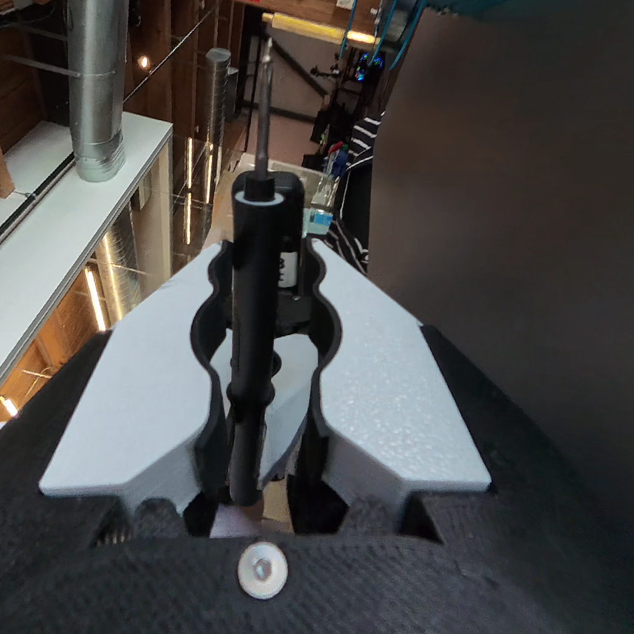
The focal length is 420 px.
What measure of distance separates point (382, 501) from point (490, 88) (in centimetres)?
16.2

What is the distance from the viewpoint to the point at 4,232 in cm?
247.8

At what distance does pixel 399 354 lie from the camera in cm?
9.1

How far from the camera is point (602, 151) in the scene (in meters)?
0.10

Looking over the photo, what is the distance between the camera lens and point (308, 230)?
3431mm

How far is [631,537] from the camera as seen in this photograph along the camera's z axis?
0.244 feet

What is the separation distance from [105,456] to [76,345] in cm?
524.9

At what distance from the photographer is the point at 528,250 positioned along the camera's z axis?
0.381 feet

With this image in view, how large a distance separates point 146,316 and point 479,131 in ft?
0.47

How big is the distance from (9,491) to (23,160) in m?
3.93

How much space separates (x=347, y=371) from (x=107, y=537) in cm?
4.9

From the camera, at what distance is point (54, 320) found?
12.507 feet

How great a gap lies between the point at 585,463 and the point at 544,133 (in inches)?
3.41

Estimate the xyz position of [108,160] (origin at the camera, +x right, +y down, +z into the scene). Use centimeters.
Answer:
(-164.2, -123.7, 300.1)

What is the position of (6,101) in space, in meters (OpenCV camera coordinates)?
(-2.392, -1.670, 2.815)

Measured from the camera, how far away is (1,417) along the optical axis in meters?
3.10

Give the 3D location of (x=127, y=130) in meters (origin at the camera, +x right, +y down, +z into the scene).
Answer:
(-1.755, -1.733, 3.516)

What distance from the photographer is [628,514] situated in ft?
0.25
